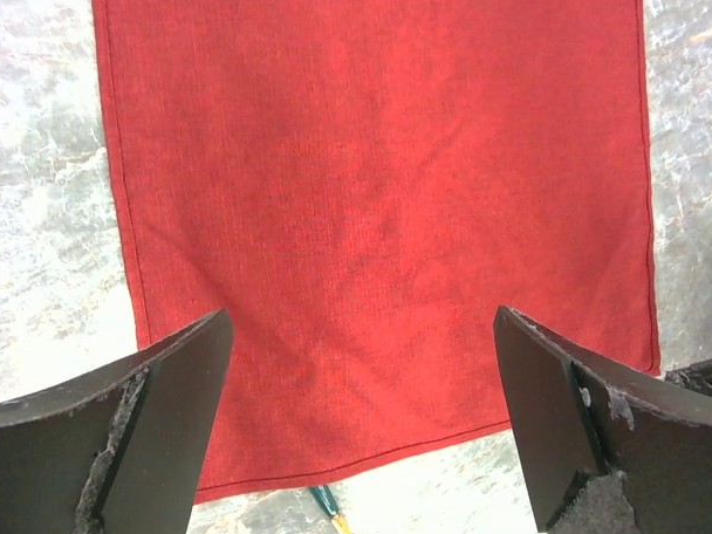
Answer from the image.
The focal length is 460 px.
point 91,511 depth from viewpoint (inches)	3.0
point 539,504 depth from viewpoint (inches)	4.4
point 87,458 depth from viewpoint (inches)	2.9
point 31,151 depth from viewpoint (inches)	11.5
point 408,50 depth from viewpoint (inches)	14.7
